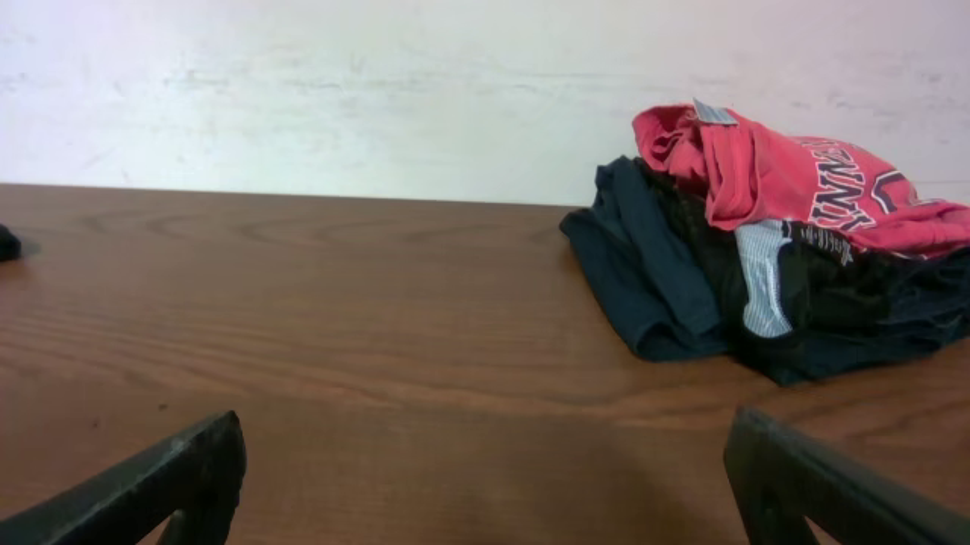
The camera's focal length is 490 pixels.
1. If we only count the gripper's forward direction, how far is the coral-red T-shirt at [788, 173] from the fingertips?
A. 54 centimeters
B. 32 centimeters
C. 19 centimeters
B
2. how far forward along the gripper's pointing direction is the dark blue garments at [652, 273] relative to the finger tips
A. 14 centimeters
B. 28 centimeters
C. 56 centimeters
B
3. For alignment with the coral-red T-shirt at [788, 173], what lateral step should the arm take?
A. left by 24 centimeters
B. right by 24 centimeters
B
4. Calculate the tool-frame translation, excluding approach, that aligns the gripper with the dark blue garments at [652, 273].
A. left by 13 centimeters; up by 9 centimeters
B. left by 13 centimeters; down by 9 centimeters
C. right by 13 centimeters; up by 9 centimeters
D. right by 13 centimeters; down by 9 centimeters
D
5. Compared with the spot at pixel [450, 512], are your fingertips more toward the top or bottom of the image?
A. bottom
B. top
B
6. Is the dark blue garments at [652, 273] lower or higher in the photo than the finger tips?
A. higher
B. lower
A
